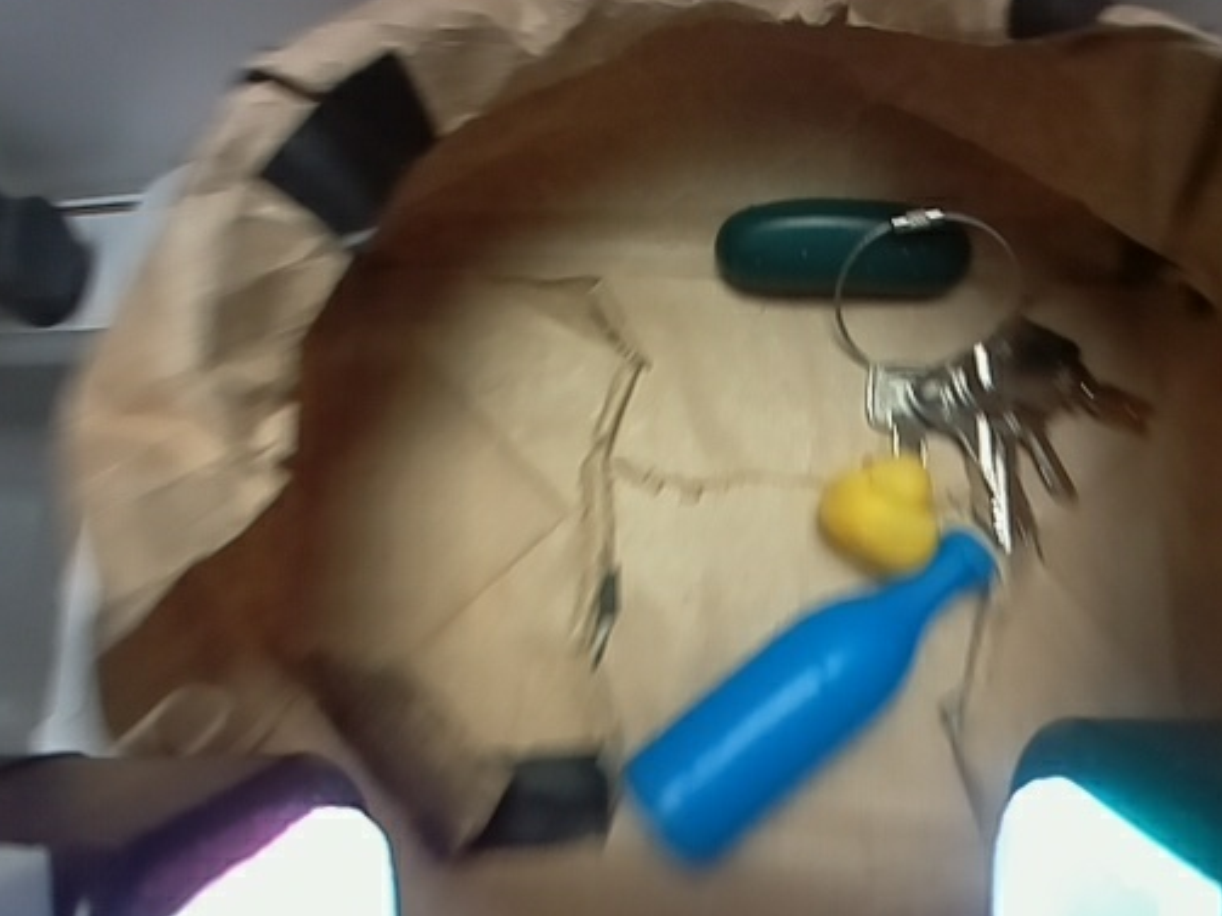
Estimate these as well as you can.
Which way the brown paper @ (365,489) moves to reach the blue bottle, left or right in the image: right.
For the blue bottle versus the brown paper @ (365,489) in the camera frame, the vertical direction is down.
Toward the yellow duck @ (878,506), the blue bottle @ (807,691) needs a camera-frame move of 19 millimetres to the right, 47 millimetres up and 5 millimetres forward.
